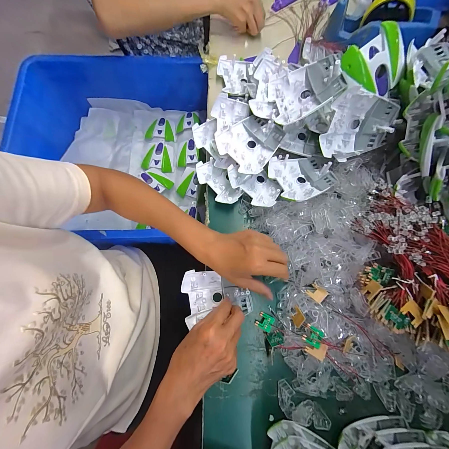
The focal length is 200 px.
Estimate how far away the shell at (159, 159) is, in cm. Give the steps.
Edge pixels: (141, 162), (174, 161)
Actual size ≈ 9.9 cm
Apparent size = √((174 − 141)² + (162 − 161)²) = 33 px
Depth = focal length × actual size / apparent size = 200 × 9.9 / 33 = 60.0 cm
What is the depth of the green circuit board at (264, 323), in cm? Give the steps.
Edge pixels: (255, 321), (272, 329)
Actual size ≈ 3.2 cm
Apparent size = √((272 − 255)² + (329 − 321)²) = 19 px
Depth = focal length × actual size / apparent size = 200 × 3.2 / 19 = 33.7 cm
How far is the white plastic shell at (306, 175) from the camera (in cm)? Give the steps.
Edge pixels: (268, 176), (336, 181)
Actual size ≈ 12.2 cm
Apparent size = √((336 − 268)² + (181 − 176)²) = 68 px
Depth = focal length × actual size / apparent size = 200 × 12.2 / 68 = 35.9 cm
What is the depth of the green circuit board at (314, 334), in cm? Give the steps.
Edge pixels: (303, 335), (321, 342)
Actual size ≈ 3.0 cm
Apparent size = √((321 − 303)² + (342 − 335)²) = 19 px
Depth = focal length × actual size / apparent size = 200 × 3.0 / 19 = 31.6 cm
